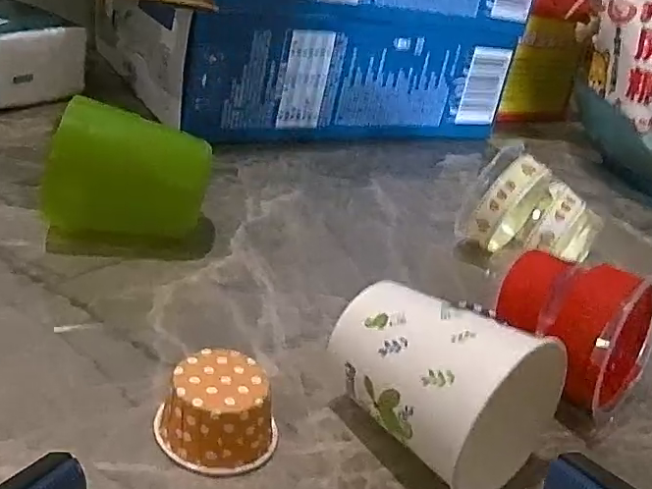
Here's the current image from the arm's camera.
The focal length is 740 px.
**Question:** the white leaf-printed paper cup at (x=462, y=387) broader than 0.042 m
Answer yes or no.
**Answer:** yes

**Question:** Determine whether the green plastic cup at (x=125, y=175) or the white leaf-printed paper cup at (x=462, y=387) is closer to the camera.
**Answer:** It looks like the white leaf-printed paper cup is nearer.

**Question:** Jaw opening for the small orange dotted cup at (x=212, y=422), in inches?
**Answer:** Around 1.7 in across.

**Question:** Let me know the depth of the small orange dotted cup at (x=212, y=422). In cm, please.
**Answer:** Roughly 26.4 cm from the viewpoint.

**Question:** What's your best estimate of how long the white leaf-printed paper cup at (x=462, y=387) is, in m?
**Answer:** Maybe 0.095 m.

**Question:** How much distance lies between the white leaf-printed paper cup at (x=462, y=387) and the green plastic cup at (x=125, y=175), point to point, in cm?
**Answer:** roughly 21.0 cm

